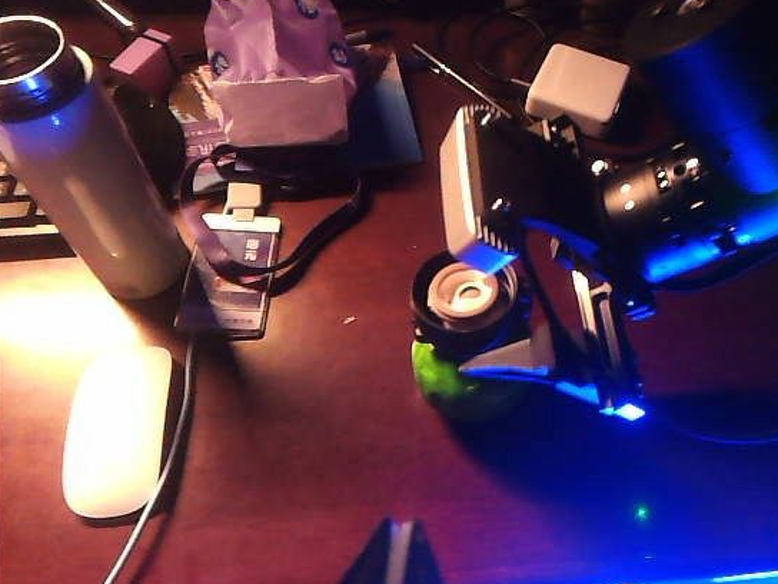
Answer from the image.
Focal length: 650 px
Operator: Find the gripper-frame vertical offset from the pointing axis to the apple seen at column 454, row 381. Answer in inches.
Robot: 6.6 in down.
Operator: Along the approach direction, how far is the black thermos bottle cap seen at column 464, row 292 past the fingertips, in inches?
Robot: Approximately 10.0 in.
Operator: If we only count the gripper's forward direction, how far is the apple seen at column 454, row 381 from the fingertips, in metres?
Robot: Approximately 0.244 m.
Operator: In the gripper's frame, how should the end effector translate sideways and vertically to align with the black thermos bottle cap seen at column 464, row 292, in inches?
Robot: 0.3 in to the right / 4.4 in down.
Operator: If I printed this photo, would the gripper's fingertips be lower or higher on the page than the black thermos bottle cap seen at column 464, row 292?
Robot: Lower.
